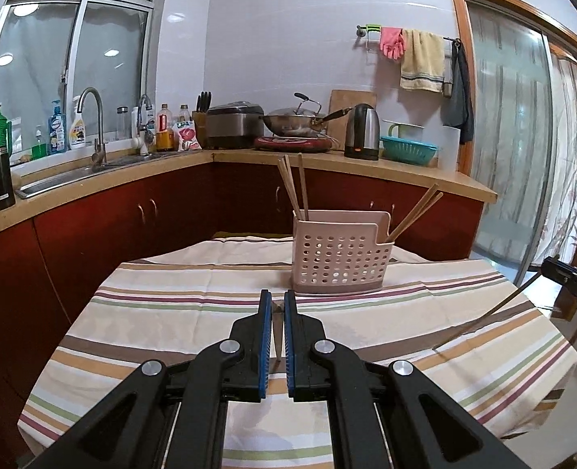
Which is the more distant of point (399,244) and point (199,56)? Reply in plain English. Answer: Comparing point (399,244) with point (199,56), the object at greater depth is point (199,56).
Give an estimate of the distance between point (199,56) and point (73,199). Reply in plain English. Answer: As the crow flies, point (199,56) to point (73,199) is 59 inches.
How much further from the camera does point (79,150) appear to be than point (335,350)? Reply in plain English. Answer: The depth of point (79,150) minus the depth of point (335,350) comes out to 30 inches.
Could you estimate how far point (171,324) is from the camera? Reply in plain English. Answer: The distance from the camera to point (171,324) is 14 inches.
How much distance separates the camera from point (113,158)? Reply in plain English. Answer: The image puts point (113,158) at a depth of 41 inches.
